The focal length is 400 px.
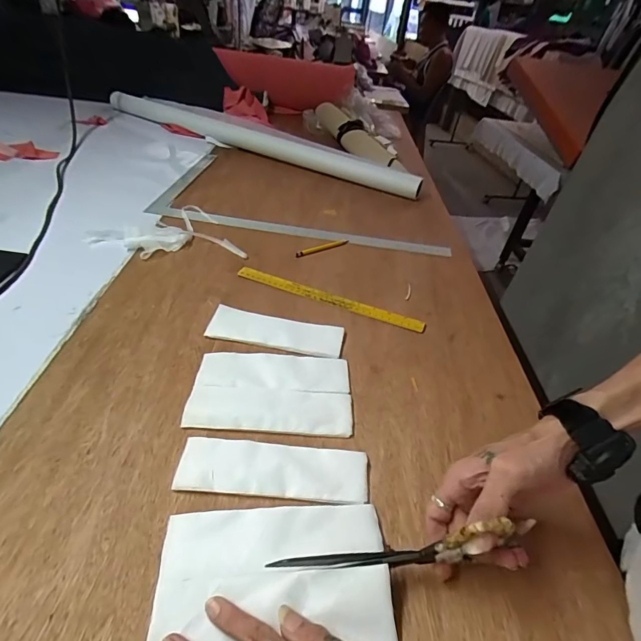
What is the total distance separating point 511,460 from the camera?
0.981 ft

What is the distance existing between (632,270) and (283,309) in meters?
0.85

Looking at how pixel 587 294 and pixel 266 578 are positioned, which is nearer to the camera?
pixel 266 578

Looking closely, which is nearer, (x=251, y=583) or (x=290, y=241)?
(x=251, y=583)

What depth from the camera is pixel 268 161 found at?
107.7 cm

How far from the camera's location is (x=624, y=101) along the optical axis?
1.03 m

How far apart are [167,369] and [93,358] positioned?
0.09 meters

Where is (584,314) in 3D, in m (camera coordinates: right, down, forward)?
(0.718, -0.017, 1.083)

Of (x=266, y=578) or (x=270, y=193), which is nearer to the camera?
(x=266, y=578)

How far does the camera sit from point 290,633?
0.943ft

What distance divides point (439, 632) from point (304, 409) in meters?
0.23

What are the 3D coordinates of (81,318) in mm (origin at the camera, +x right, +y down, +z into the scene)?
(-327, -2, 545)

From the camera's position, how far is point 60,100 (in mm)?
1205

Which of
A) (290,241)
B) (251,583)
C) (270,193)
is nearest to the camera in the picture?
(251,583)

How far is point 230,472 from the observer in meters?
0.39

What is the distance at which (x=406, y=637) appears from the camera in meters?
0.31

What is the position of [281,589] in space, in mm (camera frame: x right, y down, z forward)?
(-31, 214, 317)

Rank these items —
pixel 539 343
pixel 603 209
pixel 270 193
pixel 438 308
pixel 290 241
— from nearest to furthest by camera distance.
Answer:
1. pixel 438 308
2. pixel 290 241
3. pixel 270 193
4. pixel 603 209
5. pixel 539 343

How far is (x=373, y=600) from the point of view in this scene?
30.9cm

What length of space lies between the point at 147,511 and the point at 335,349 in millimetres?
284

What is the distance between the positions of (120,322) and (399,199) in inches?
26.43

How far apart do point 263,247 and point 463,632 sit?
1.953ft

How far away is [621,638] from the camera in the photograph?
1.052ft
